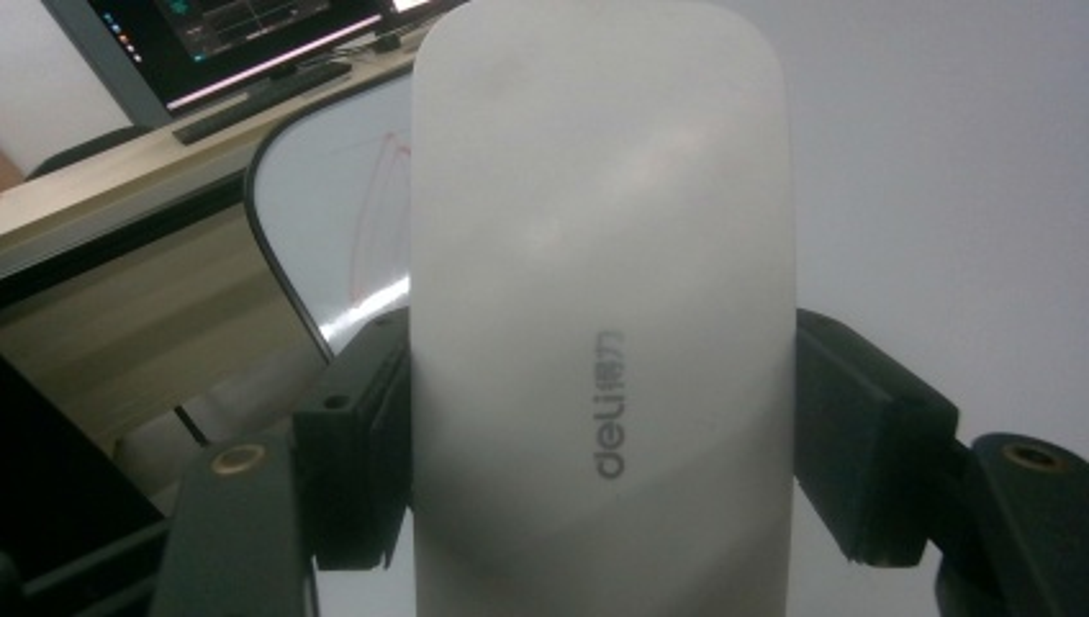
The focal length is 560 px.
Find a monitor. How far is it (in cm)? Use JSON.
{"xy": [175, 52], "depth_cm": 144.8}
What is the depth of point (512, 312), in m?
0.085
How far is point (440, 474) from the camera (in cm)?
8.7
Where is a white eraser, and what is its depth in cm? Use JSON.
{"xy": [602, 212], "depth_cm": 8.7}
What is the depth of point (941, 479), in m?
0.069
